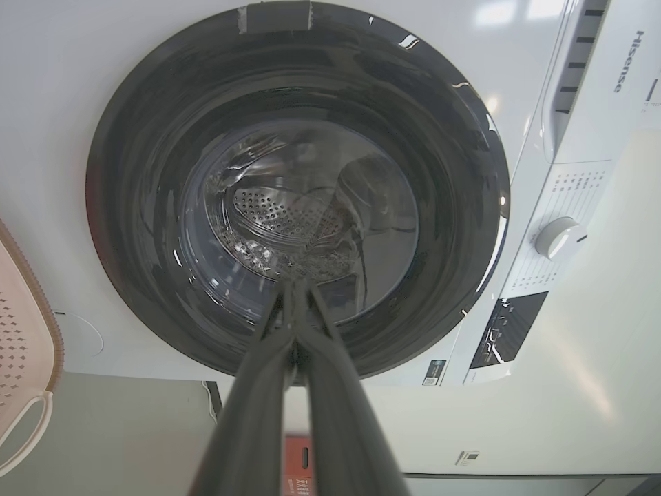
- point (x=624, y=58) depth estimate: 0.412 metres
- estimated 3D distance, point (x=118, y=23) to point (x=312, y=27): 0.215 metres
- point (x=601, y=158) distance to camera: 0.473 metres
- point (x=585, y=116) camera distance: 0.441 metres
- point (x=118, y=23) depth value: 0.351 metres
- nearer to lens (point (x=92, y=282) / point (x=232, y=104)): point (x=232, y=104)
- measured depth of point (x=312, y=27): 0.351 metres
